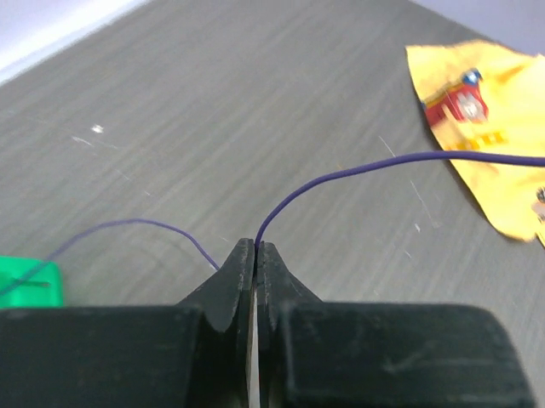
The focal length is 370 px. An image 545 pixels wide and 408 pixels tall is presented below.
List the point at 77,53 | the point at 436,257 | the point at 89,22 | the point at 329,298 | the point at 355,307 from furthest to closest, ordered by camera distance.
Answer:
the point at 89,22 → the point at 77,53 → the point at 436,257 → the point at 329,298 → the point at 355,307

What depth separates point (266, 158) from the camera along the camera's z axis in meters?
0.317

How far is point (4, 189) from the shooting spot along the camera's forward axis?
27.5 centimetres

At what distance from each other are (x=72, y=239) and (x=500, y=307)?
0.316 metres

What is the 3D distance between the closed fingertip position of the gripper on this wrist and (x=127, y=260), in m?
0.147

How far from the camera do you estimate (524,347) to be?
25.9cm

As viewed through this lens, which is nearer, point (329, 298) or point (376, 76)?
point (329, 298)

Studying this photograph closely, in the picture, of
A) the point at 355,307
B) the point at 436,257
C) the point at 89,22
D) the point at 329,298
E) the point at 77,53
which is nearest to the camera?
the point at 355,307

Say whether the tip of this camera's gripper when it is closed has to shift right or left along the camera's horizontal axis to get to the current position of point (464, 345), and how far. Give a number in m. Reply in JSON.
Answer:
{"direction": "right", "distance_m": 0.024}

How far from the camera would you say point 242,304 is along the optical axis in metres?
0.085

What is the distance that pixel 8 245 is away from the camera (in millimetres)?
253

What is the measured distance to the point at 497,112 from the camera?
1.112ft

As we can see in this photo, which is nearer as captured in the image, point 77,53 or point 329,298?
point 329,298

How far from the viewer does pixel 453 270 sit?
0.283m

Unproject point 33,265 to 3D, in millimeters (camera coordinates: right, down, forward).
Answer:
(-140, 36, 209)

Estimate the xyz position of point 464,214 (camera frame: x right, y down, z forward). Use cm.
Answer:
(16.0, 0.9, 31.0)

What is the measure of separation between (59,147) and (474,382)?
1.110ft

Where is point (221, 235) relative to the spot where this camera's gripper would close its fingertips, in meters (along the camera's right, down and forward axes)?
(-0.031, 0.005, 0.128)

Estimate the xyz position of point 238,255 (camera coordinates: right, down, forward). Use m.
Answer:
(-0.012, 0.018, 0.127)

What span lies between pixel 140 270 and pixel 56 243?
6.5cm

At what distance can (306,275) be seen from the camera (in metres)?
0.268

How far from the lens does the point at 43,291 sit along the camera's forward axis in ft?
0.680

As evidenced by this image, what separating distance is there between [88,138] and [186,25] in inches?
6.94

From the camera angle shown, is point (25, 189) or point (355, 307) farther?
point (25, 189)

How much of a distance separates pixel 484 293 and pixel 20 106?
413 millimetres

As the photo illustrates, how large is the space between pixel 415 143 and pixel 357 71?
102mm

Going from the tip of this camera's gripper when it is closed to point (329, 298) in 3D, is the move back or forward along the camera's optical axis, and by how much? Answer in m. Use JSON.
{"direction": "forward", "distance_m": 0.112}
